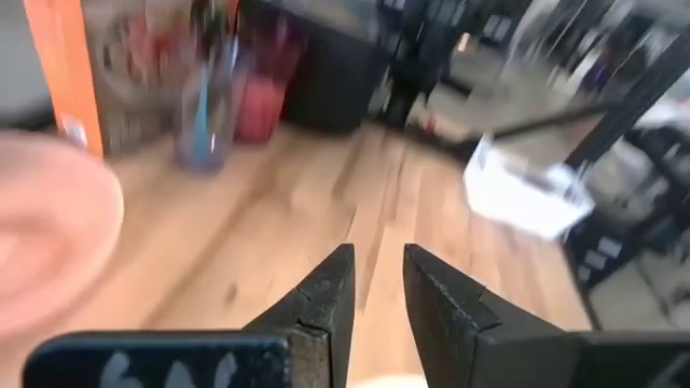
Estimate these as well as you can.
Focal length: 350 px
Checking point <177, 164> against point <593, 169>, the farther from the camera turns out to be point <593, 169>.
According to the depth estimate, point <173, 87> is 44.7 cm from the camera.
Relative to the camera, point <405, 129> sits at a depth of 72.8 cm.
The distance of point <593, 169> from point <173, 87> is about 74.8 cm.
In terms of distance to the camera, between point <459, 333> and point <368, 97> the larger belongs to point <368, 97>.
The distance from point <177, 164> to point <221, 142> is 5.9 cm.
